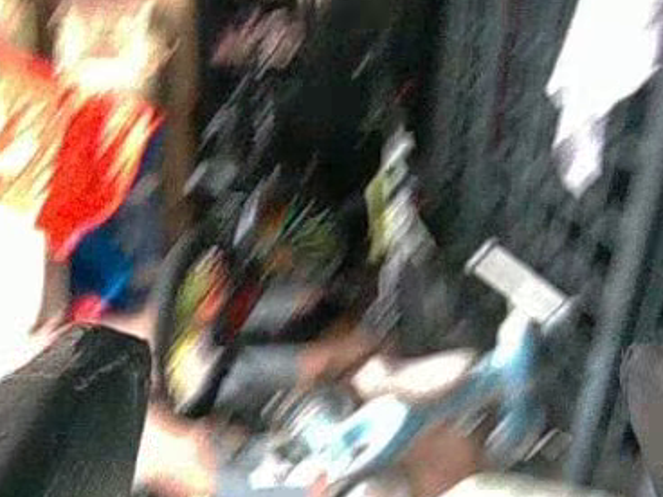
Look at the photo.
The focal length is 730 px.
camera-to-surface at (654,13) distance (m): 1.1
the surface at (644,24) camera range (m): 1.1
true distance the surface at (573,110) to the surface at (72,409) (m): 1.4
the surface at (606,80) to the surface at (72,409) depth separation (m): 1.2
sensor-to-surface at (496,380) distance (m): 1.3
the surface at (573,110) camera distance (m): 1.3
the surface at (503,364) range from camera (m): 1.3
